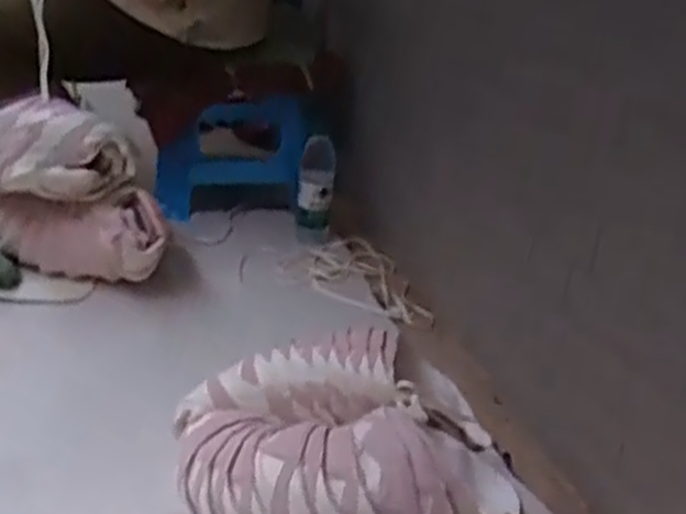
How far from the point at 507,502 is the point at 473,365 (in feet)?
0.989

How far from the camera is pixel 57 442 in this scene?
1.173 m

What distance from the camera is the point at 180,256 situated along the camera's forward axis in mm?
1570

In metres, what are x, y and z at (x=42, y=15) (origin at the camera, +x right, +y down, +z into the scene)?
(-0.543, -0.436, 1.593)

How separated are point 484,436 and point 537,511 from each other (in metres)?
0.129

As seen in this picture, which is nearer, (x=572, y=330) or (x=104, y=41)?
(x=572, y=330)

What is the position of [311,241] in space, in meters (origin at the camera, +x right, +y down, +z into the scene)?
(-0.060, -0.031, 1.690)

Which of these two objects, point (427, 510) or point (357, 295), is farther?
point (357, 295)

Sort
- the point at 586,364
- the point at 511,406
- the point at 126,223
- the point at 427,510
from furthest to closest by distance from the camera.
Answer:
1. the point at 126,223
2. the point at 511,406
3. the point at 586,364
4. the point at 427,510

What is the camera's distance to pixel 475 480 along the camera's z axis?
1.025 meters

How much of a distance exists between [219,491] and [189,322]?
1.902 ft

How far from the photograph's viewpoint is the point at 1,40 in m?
1.446

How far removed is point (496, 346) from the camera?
4.092ft

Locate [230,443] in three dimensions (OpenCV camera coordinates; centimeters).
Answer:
(-12.0, 19.9, 93.3)

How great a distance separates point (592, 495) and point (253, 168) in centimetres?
96.5

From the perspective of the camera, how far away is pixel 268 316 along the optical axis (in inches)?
60.24

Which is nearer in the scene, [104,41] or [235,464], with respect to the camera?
[235,464]

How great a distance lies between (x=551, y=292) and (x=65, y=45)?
3.470ft

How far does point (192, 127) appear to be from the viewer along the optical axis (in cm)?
175.1

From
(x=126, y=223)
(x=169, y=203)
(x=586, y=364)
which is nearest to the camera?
(x=586, y=364)

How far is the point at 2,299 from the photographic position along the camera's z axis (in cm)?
147.5

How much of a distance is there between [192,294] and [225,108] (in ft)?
2.244

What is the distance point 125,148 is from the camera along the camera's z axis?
4.623 feet
